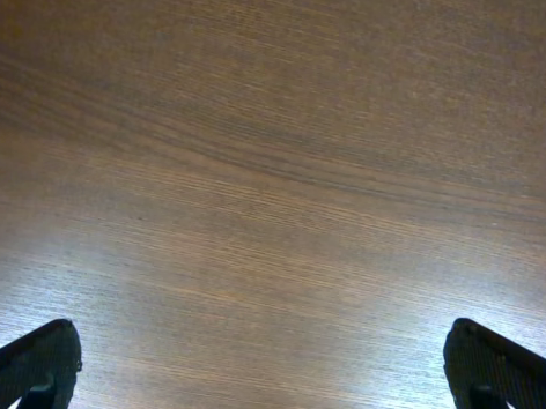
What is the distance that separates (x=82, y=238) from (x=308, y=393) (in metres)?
0.227

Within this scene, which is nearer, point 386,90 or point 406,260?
point 386,90

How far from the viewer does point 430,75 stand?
0.270 m

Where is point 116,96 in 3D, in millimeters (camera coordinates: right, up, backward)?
(-113, 78, -267)

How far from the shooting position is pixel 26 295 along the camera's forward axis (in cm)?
29.8

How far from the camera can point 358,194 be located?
0.287 meters

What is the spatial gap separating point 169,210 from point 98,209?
5.4 cm

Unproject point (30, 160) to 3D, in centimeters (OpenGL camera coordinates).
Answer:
(-18.1, 3.3, -27.5)

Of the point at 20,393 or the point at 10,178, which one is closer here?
the point at 20,393

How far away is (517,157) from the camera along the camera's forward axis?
28.4 centimetres

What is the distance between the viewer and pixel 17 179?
278mm

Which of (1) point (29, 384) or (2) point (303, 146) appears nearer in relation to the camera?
(1) point (29, 384)

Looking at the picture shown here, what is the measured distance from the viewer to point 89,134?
272 millimetres

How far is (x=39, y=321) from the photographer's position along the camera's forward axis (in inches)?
11.92

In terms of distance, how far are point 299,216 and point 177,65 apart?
0.141m

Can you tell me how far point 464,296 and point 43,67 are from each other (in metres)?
0.366

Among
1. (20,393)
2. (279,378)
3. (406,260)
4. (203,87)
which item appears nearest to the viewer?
(20,393)

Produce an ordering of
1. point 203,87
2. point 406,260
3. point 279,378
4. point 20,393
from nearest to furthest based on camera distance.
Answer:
point 20,393 < point 203,87 < point 406,260 < point 279,378

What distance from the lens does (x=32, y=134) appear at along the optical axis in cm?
27.1

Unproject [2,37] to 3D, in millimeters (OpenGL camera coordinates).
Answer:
(-189, 117, -257)

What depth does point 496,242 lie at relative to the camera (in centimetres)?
29.8

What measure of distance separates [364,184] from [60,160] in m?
0.228
